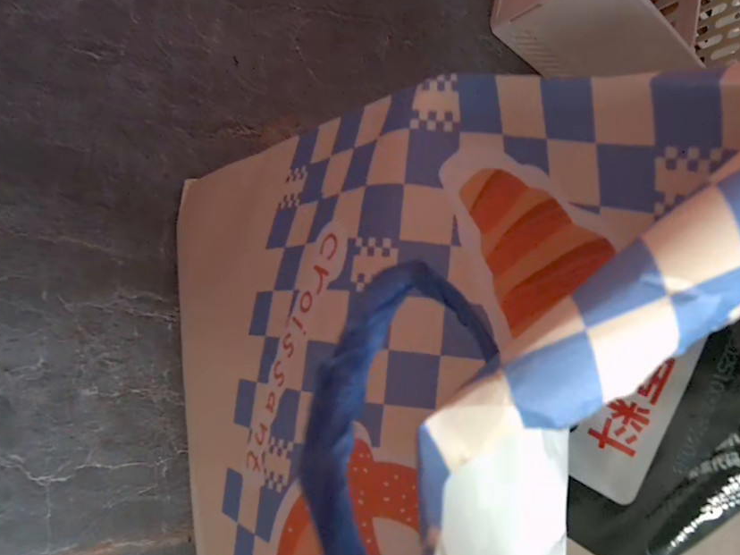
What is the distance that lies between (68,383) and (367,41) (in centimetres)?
20.2

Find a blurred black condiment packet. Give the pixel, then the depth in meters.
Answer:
[692, 455], 0.104 meters

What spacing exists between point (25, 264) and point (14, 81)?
5.9 centimetres

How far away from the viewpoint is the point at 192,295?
10.02 inches

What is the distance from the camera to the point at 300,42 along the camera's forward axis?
0.308 meters

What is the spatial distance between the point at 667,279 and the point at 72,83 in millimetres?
244

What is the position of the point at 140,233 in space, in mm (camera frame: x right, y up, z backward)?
(-86, 14, -264)

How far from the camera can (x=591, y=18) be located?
340 mm

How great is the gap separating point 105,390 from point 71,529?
1.93 inches

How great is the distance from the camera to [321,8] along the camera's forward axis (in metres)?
0.315

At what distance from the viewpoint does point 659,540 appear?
0.103 metres

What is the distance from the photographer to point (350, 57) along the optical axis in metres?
0.321

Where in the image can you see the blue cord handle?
[348, 511]

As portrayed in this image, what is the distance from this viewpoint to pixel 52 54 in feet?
0.841

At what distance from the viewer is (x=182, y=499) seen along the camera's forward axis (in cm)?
26.1

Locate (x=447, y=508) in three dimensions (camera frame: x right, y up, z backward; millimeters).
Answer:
(10, -29, -76)
